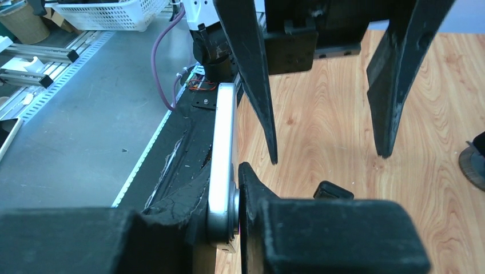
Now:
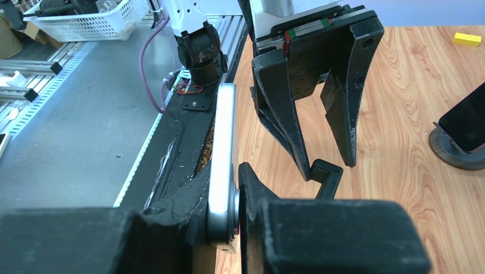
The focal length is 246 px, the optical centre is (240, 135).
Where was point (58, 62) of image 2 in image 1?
[75, 50]
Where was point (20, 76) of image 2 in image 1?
[38, 62]
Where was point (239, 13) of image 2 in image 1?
[261, 10]
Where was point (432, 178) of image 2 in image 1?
[460, 203]
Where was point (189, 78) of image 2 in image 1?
[202, 74]
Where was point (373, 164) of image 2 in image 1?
[392, 181]
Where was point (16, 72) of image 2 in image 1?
[35, 58]
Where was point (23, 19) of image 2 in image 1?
[45, 5]
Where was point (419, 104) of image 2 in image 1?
[450, 119]
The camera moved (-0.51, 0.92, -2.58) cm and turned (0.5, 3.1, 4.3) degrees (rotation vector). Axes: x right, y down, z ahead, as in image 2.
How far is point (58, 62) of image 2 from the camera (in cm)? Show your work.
Same point in image 1: (75, 50)
Lens distortion: small
Without the rotation = (75, 50) rotated by (-0.5, -3.1, -4.3) degrees = (49, 63)
Parallax in x = 49 − 58 = -9 px, too small to triangulate
Estimated depth ≈ 71.8 cm
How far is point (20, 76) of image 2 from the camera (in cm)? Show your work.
Same point in image 1: (38, 62)
Lens distortion: small
Without the rotation = (38, 62) rotated by (-0.5, -3.1, -4.3) degrees = (10, 77)
Parallax in x = 10 − 20 = -10 px
Pixels from centre = 10 − 240 = -230 px
Depth = (focal length × move right − pixels from centre × move ahead) ÷ parallax = (246 × (-0.51) − (-230) × (-2.58)) ÷ (-10) = (-125.46 − 593.4) ÷ (-10) = -718.86 ÷ (-10) = 71.9 cm
